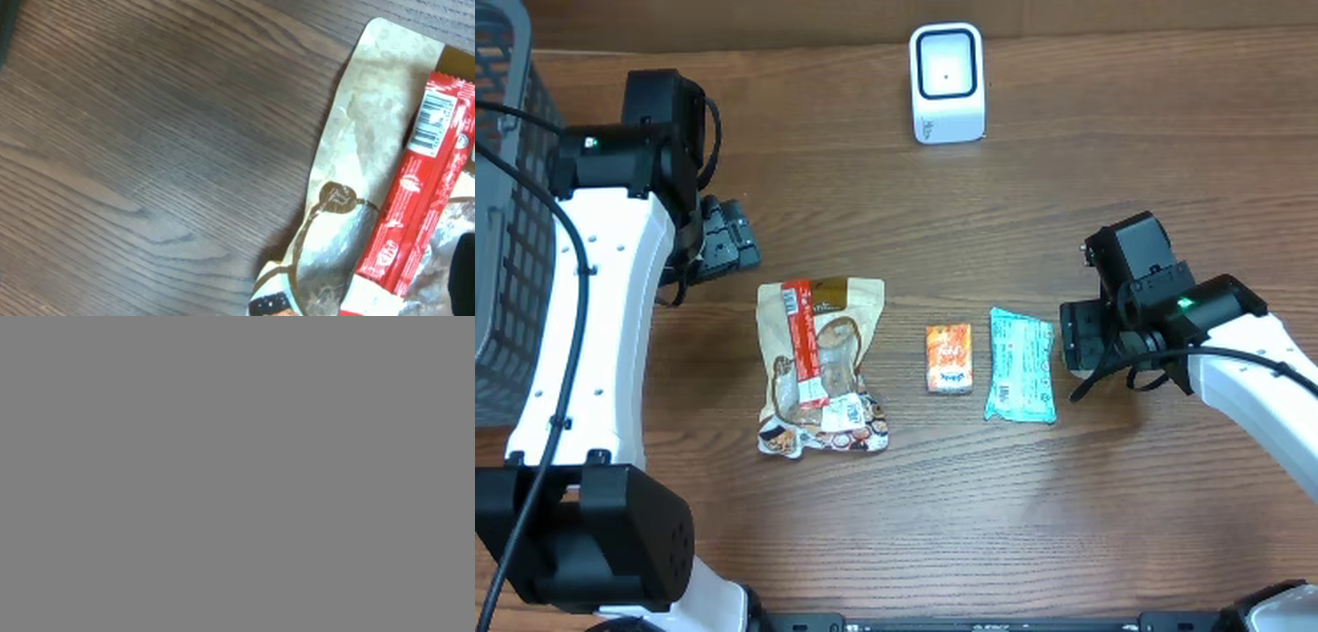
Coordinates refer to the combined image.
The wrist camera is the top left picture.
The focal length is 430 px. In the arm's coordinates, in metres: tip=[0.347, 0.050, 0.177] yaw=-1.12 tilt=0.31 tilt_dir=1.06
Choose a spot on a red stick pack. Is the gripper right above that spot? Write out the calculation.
Red stick pack: at (426, 192)
Going straight down, the gripper lands at: (267, 103)
Gap right in the image ≈ 0.088 m
Gap up in the image ≈ -0.037 m
Image right, in the arm's axes = (cos(yaw), sin(yaw)) = (cos(-1.12), sin(-1.12)) = (0.436, -0.900)
Image up, in the arm's axes = (-sin(yaw), cos(yaw)) = (0.900, 0.436)
Move = gap right · image right + gap up · image up = 0.088 · (0.436, -0.900) + (-0.037) · (0.900, 0.436) = (0.005, -0.095) m
Goal = tip + move = (0.347, 0.050) + (0.005, -0.095) = (0.352, -0.045) m
Length of the move = √(0.005² + (-0.095)²) = 0.095 m
Lined up (within 0.02 m)? 0.095 ≥ 0.02, so no
